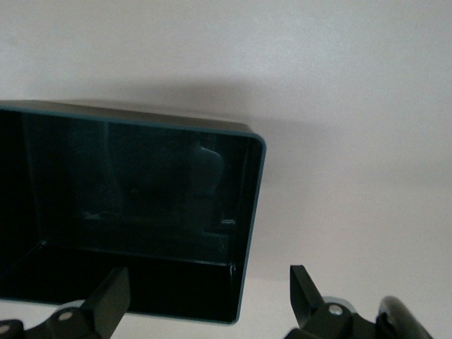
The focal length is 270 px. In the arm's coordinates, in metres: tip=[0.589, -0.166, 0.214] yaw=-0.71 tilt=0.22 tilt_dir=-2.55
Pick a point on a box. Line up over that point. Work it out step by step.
Box: pixel (148, 193)
Spot straight below the gripper: (228, 160)
Offset right in the picture ≈ -0.117 m
Offset up in the picture ≈ -0.052 m
Picture right, in the arm's axes = (cos(yaw), sin(yaw)) = (cos(-0.71), sin(-0.71)) = (0.758, -0.652)
Picture up, in the arm's axes = (-sin(yaw), cos(yaw)) = (0.652, 0.758)
Move = offset right × picture right + offset up × picture up = -0.117 × (0.758, -0.652) + (-0.052) × (0.652, 0.758) = (-0.123, 0.037) m
New position = tip + move = (0.589, -0.166) + (-0.123, 0.037) = (0.466, -0.129) m
Distance to move = √((-0.123)² + 0.037²) = 0.128 m
Lined up already (within 0.02 m)? 0.128 ≥ 0.02, so no
